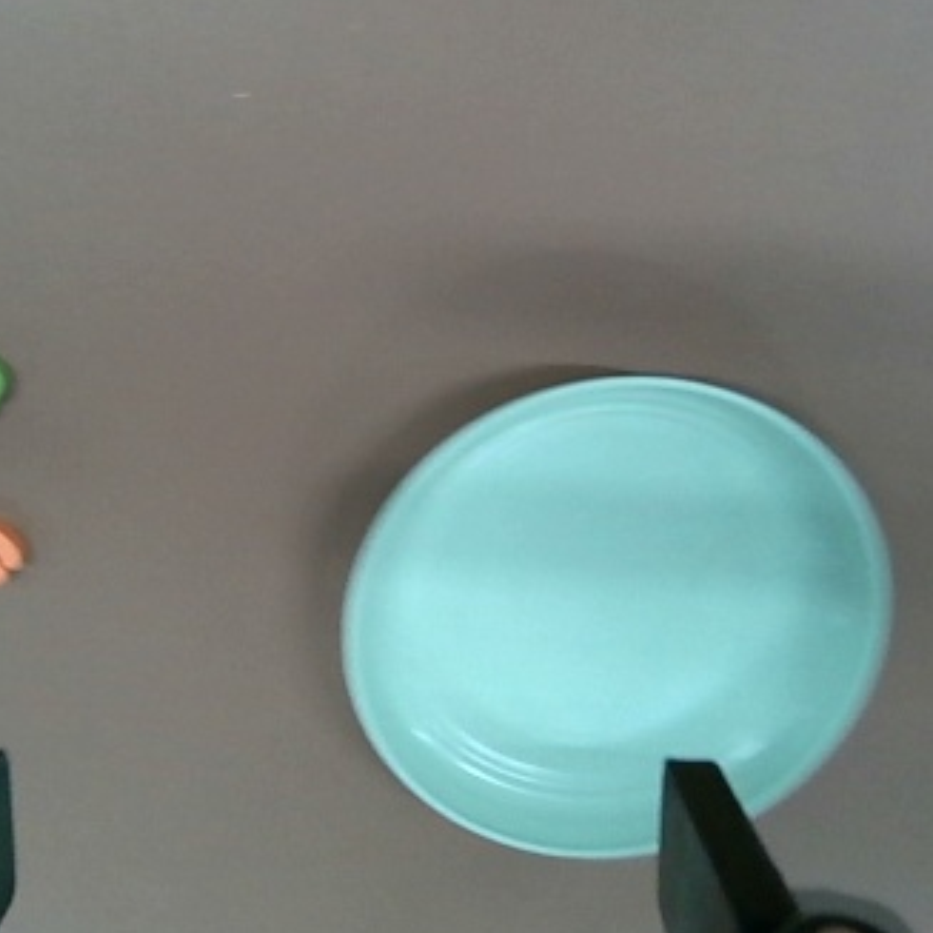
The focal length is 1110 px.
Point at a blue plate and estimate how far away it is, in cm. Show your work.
Position in the image: (629, 574)
Endpoints: (359, 708), (875, 518)
Size in the image = sqrt((875 - 359)^2 + (708 - 518)^2) = 550 px
Actual size ≈ 19.9 cm
Depth = focal length * actual size / size in the image = 1110 * 19.9 / 550 = 40.2 cm
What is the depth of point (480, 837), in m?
0.46
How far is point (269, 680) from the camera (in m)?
0.43
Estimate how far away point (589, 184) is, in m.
0.38
